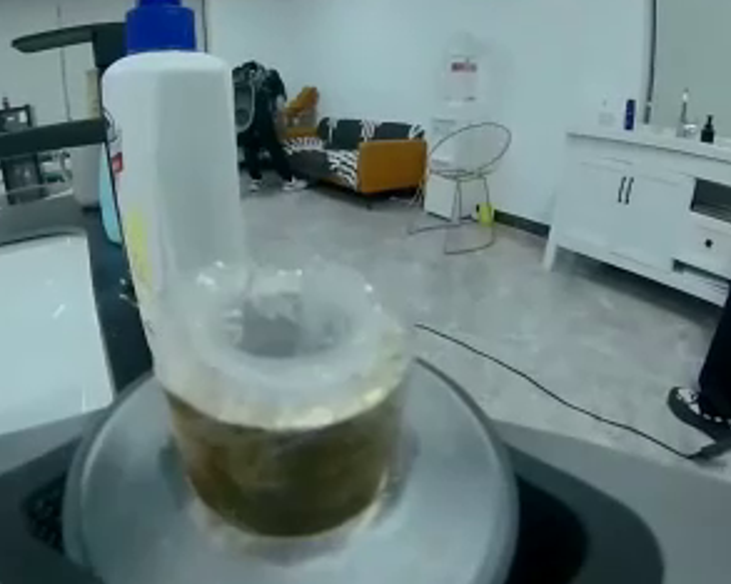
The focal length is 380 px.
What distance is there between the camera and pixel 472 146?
251.3 cm

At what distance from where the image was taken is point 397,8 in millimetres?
2801

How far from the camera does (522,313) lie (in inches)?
65.22

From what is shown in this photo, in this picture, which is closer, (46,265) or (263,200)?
(46,265)

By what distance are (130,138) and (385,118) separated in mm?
3630

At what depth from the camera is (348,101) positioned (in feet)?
12.116

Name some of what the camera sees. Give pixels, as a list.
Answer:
- small silver-collared amber bottle [283,445]

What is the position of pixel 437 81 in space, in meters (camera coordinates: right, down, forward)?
(0.633, -1.687, 2.782)

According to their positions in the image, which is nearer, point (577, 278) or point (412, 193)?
point (577, 278)

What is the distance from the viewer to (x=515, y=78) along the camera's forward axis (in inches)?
90.71

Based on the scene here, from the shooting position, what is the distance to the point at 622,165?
1581mm

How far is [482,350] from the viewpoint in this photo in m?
1.432

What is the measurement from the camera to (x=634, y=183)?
1.568m

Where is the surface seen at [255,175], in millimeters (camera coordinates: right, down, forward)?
(-1073, -1141, 3478)

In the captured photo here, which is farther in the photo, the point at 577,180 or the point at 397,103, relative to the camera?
the point at 397,103

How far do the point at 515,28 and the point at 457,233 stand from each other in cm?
147.3

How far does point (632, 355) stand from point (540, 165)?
58.98 inches

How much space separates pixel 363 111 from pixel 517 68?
5.669 feet
